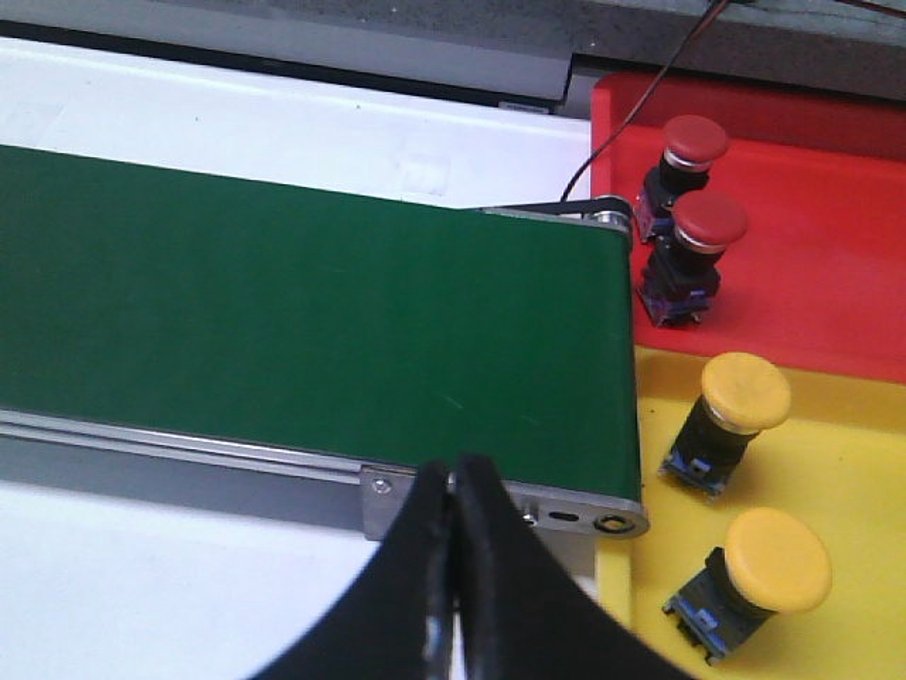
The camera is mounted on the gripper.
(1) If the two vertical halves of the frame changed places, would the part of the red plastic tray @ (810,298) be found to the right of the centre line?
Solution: no
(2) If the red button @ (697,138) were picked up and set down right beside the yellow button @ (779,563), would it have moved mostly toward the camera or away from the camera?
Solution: toward the camera
